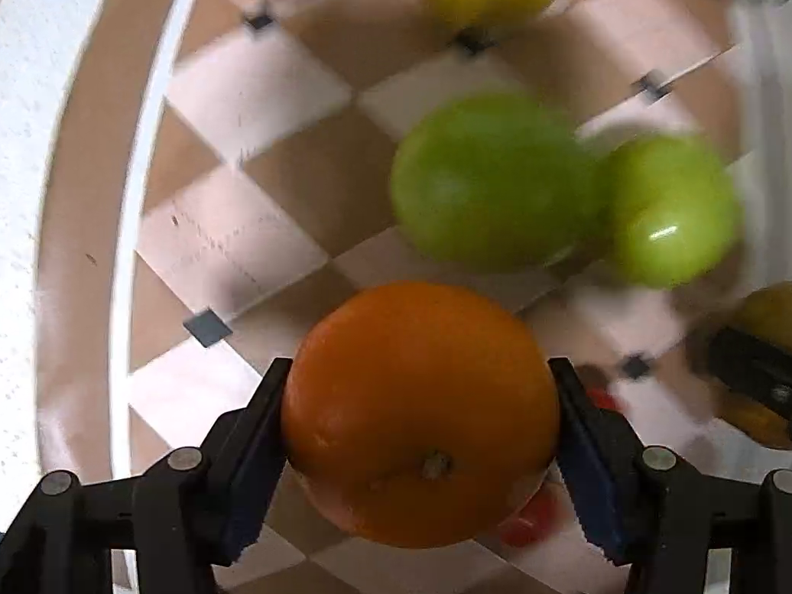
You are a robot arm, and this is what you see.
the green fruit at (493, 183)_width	6 cm.
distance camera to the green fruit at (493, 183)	12 cm.
